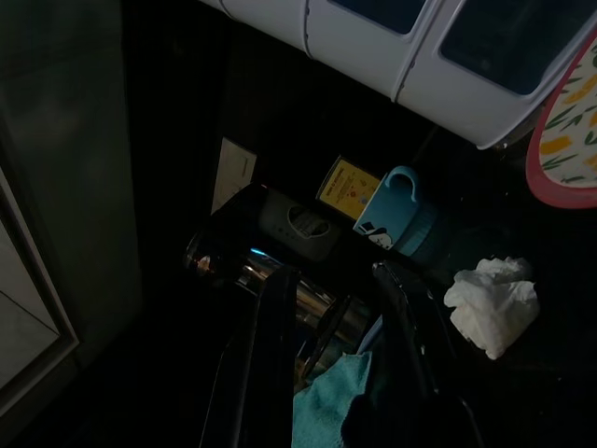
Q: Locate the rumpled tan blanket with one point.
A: I don't see a rumpled tan blanket.
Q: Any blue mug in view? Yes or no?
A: Yes.
